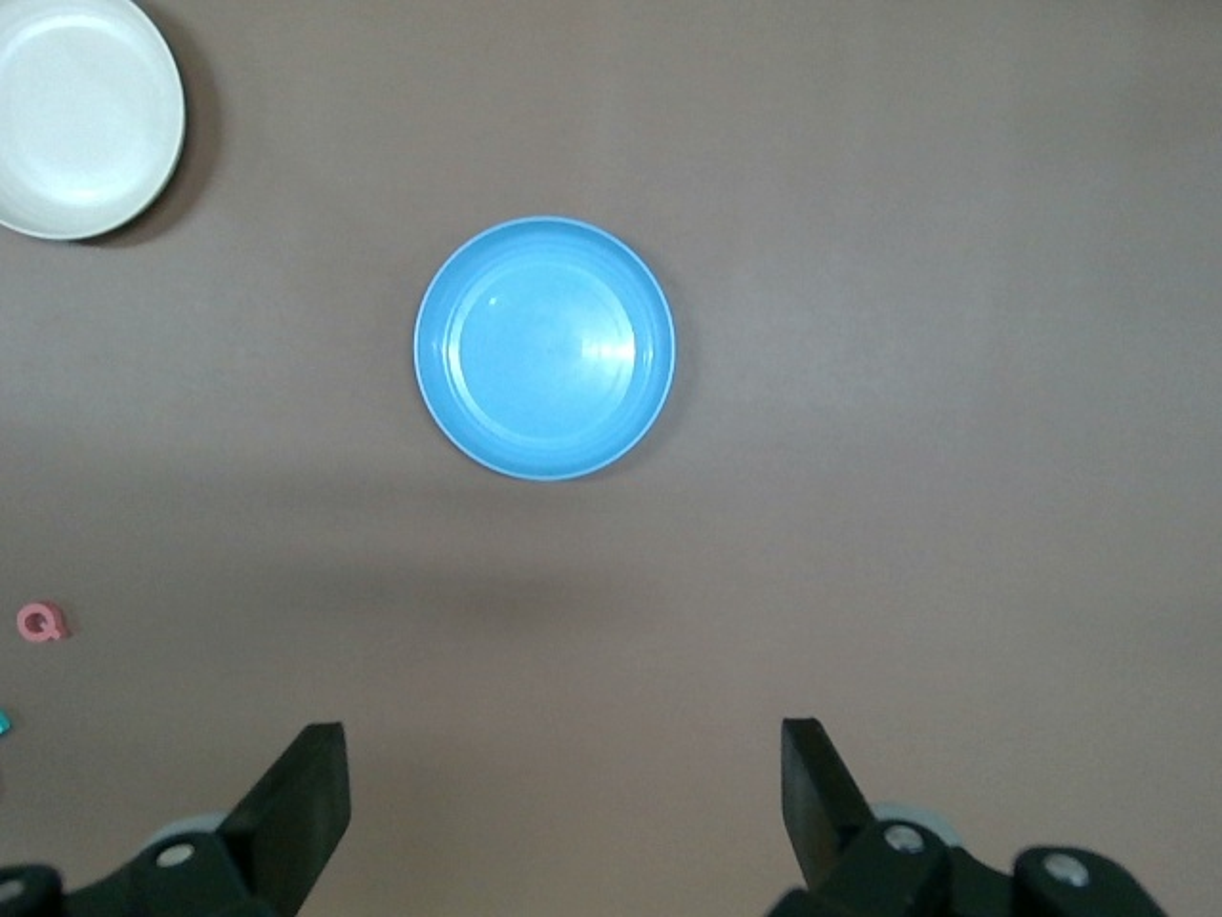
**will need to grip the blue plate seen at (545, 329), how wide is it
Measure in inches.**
7.8

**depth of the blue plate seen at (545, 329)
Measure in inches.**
22.6

